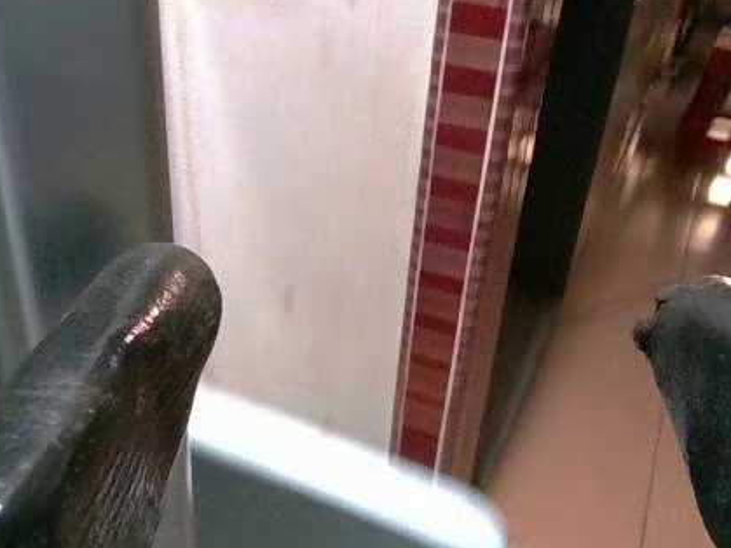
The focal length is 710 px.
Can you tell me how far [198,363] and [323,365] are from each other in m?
0.764

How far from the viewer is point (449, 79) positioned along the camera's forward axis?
0.601 metres

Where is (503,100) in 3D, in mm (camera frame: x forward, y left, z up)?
(578, -114, 144)

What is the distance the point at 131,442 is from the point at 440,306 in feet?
2.128

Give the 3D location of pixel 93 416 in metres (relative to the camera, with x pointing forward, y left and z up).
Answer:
(0.064, 0.025, -0.013)

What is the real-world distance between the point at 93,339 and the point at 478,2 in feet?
1.810

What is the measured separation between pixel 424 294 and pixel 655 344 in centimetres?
61.7

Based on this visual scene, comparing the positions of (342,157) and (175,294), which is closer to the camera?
(175,294)

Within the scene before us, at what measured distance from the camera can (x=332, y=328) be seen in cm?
81.9

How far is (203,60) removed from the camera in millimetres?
741

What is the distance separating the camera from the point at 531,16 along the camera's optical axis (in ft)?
1.786

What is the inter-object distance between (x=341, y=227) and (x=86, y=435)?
2.275 feet

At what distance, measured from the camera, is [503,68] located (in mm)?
567

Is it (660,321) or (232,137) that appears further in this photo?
(232,137)

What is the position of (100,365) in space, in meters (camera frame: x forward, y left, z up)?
(0.068, 0.026, -0.009)

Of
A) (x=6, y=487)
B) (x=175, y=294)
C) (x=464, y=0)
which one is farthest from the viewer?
(x=464, y=0)

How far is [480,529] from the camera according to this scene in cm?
36.1

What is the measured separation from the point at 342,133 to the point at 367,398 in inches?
12.62

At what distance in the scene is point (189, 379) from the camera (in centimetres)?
8.9

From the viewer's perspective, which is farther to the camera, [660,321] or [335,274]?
[335,274]

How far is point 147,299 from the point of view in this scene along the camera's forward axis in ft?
0.267

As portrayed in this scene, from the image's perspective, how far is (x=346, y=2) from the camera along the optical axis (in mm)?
643

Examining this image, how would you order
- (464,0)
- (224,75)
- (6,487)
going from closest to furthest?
(6,487) < (464,0) < (224,75)
